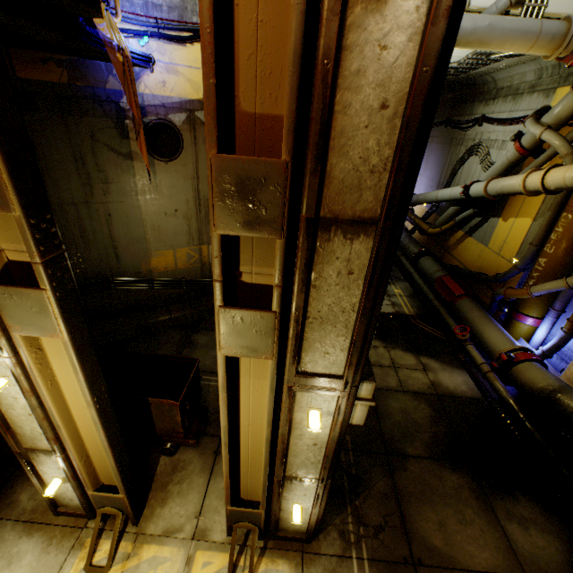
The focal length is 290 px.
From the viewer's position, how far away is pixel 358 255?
1.97 metres

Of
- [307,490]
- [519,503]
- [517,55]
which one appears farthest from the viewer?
[517,55]

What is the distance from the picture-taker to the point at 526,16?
213 inches

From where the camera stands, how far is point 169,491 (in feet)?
14.4

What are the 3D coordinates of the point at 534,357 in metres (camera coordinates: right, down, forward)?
(5.60, 1.60, 6.45)

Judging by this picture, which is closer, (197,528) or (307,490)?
(307,490)

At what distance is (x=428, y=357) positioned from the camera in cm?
754

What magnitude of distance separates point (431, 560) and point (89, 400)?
4.81m

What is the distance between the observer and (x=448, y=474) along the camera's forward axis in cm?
491

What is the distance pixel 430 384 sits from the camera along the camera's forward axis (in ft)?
22.0

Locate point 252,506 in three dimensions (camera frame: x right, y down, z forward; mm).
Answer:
(-452, 2961, 3859)

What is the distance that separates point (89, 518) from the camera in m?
4.00

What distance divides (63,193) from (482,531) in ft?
30.3

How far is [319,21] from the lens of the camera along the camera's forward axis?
1.41 metres

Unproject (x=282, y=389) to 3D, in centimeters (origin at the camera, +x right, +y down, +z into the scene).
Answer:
(-4, 95, 264)

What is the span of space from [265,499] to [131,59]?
684 centimetres

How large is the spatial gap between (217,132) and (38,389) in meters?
2.92

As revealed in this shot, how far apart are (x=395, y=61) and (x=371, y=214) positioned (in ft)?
2.56

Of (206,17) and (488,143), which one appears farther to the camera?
(488,143)

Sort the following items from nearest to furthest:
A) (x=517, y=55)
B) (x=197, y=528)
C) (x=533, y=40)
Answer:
(x=197, y=528), (x=533, y=40), (x=517, y=55)

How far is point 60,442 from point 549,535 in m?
6.81

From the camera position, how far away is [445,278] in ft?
33.0

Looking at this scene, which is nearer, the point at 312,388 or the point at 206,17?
the point at 206,17
